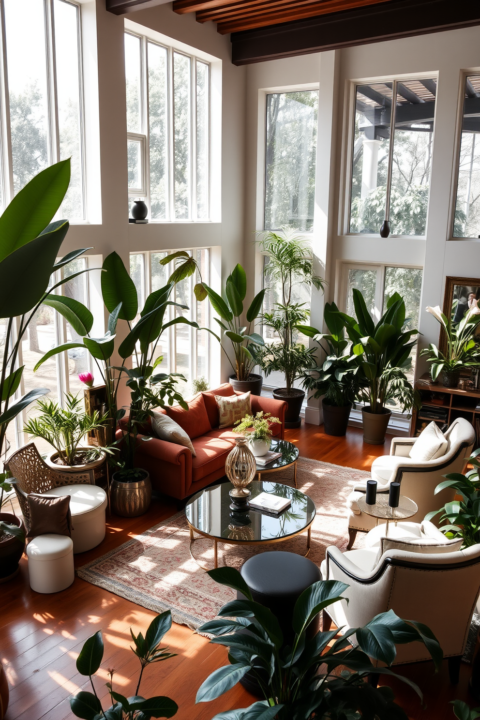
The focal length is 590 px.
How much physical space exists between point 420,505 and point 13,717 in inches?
129

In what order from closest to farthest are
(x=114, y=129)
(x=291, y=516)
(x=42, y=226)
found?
(x=42, y=226) < (x=291, y=516) < (x=114, y=129)

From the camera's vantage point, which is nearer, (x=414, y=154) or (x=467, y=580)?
(x=467, y=580)

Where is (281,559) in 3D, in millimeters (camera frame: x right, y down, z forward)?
(268, 1292, 3838)

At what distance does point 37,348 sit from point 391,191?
4767 millimetres

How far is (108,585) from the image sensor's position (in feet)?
14.5

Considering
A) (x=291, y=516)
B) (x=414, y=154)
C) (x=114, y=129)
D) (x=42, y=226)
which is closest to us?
(x=42, y=226)

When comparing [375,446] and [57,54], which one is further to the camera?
[375,446]

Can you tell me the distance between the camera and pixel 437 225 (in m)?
7.10

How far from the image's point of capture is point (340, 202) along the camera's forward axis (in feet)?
25.7

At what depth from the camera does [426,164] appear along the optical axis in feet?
23.9

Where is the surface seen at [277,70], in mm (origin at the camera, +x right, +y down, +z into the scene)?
(504, -3839, 7871)

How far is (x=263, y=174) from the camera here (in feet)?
27.6

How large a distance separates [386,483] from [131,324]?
3.28 m

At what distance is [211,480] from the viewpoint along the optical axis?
594 cm

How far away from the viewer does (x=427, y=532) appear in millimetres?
4145

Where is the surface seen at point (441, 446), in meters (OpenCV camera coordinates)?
(1.68, 0.72, 4.94)

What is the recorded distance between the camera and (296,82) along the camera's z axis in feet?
25.5

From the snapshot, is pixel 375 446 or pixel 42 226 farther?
pixel 375 446

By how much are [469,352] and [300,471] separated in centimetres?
244

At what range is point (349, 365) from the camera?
7.53 meters

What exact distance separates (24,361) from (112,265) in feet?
3.96

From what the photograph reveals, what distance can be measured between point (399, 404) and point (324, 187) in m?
3.04
